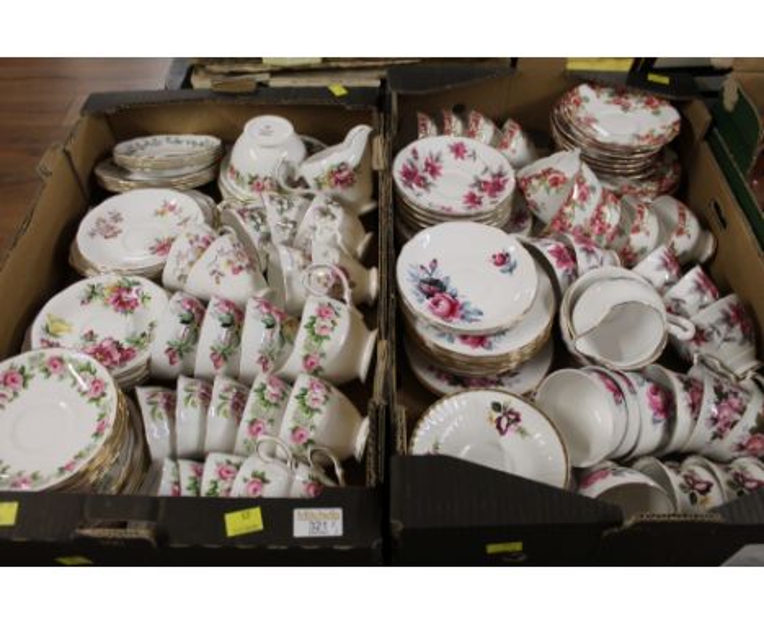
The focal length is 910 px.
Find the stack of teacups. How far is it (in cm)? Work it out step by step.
Pixel: (250, 435)
Edges: (147, 436), (368, 433)
Size in the image = √((368 - 147)² + (436 - 433)²) = 221 px
Real size ≈ 19.2 cm
Distance from the camera = focal length · real size / size in the image = 910 · 19.2 / 221 = 79.1 cm
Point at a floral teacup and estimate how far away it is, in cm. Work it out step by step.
Pixel: (624, 489)
Edges: (581, 476), (673, 505)
Size in the image = √((673 - 581)² + (505 - 476)²) = 96 px
Real size ≈ 8.4 cm
Distance from the camera = focal length · real size / size in the image = 910 · 8.4 / 96 = 79.6 cm
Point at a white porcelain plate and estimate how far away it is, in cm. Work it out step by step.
Pixel: (493, 435)
Edges: (421, 417), (567, 454)
Size in the image = √((567 - 421)² + (454 - 417)²) = 151 px
Real size ≈ 13.5 cm
Distance from the camera = focal length · real size / size in the image = 910 · 13.5 / 151 = 81.4 cm
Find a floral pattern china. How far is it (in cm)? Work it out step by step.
Pixel: (453, 177)
Edges: (394, 169), (513, 185)
Size in the image = √((513 - 394)² + (185 - 169)²) = 120 px
Real size ≈ 13.0 cm
Distance from the camera = focal length · real size / size in the image = 910 · 13.0 / 120 = 98.6 cm
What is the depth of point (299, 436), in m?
0.79
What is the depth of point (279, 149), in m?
0.98
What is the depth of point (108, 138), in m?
1.07
